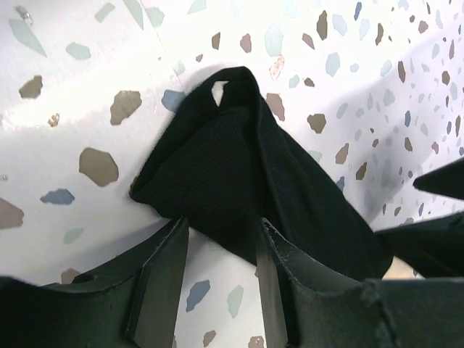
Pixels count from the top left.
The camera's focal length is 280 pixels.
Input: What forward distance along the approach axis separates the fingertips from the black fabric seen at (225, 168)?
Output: around 0.028 metres
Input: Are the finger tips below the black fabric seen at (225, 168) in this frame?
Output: yep
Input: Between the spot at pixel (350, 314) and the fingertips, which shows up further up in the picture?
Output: the fingertips
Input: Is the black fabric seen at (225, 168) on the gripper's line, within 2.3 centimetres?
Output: yep
